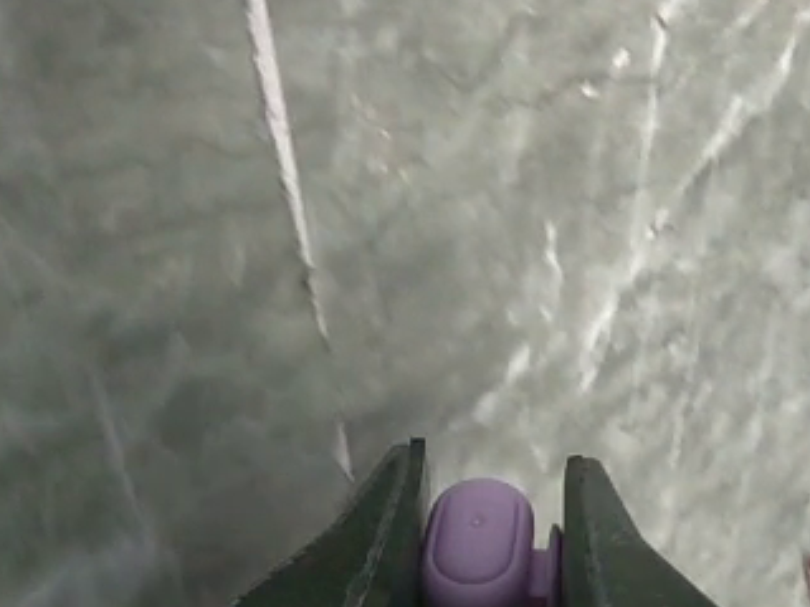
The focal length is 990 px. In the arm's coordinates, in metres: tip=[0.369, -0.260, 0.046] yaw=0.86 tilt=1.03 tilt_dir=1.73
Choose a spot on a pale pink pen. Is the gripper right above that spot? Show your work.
Pale pink pen: at (489, 590)
Spot straight below the gripper: (380, 439)
Offset right in the image ≈ -0.021 m (as if seen from straight overhead; perspective puts the point's pixel right of the landing spot)
Offset up in the image ≈ -0.006 m
Image right, in the arm's axes = (cos(yaw), sin(yaw)) = (cos(0.86), sin(0.86)) = (0.652, 0.758)
Image up, in the arm's axes = (-sin(yaw), cos(yaw)) = (-0.758, 0.652)
Move = offset right × image right + offset up × image up = -0.021 × (0.652, 0.758) + (-0.006) × (-0.758, 0.652) = (-0.009, -0.020) m
Goal = tip + move = (0.369, -0.260) + (-0.009, -0.020) = (0.360, -0.280) m
Distance to move = √((-0.009)² + (-0.020)²) = 0.022 m
Lined up (within 0.02 m)? 0.022 ≥ 0.02, so no
